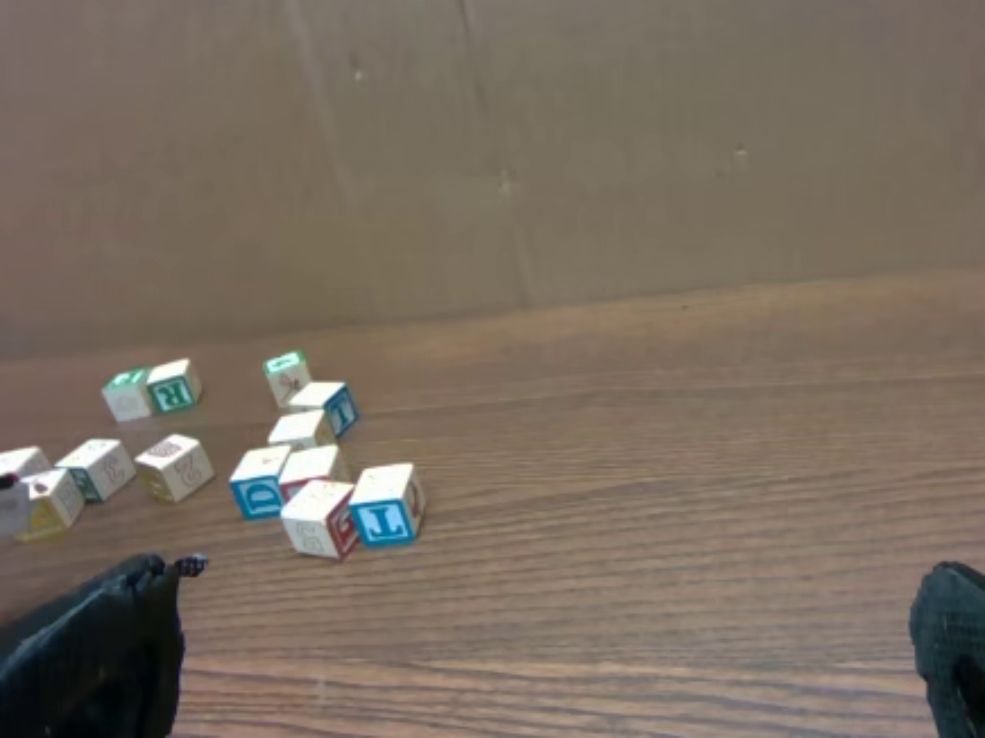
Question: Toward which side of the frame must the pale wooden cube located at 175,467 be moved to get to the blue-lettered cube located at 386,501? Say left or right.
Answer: right

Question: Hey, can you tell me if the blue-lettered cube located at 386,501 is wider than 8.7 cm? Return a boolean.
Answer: false

